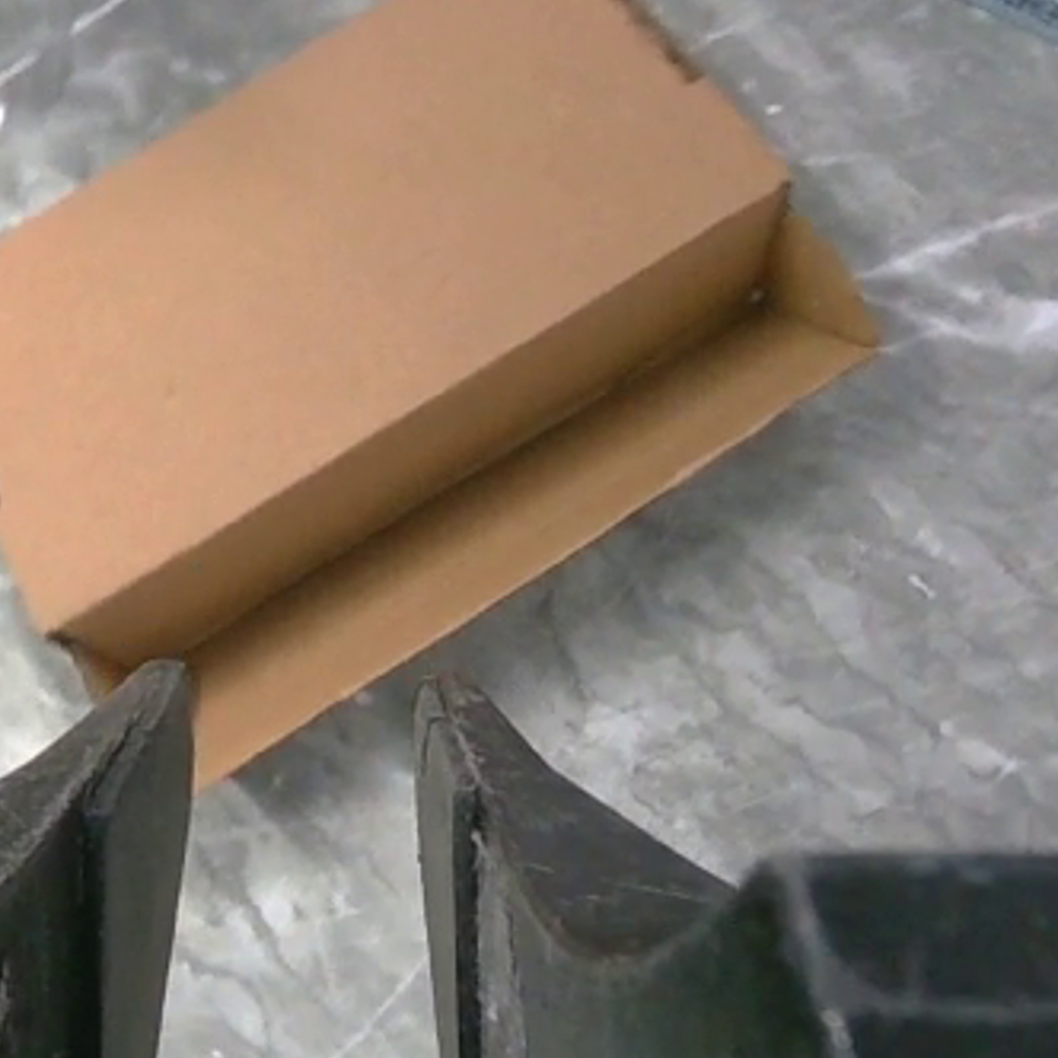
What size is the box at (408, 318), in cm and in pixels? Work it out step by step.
True span: about 17.8 cm
Edges: (12, 569), (734, 112)
Span in the image = sqrt((734 - 12)^2 + (569 - 112)^2) = 854 px
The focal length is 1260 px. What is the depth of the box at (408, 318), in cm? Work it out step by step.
Depth = focal length * true span / span in the image = 1260 * 17.8 / 854 = 26.3 cm
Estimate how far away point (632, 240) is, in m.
0.258
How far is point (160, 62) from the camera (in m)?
0.354
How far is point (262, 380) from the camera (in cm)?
26.2
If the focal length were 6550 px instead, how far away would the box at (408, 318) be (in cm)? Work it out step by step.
Depth = focal length * true span / span in the image = 6550 * 17.8 / 854 = 136.5 cm
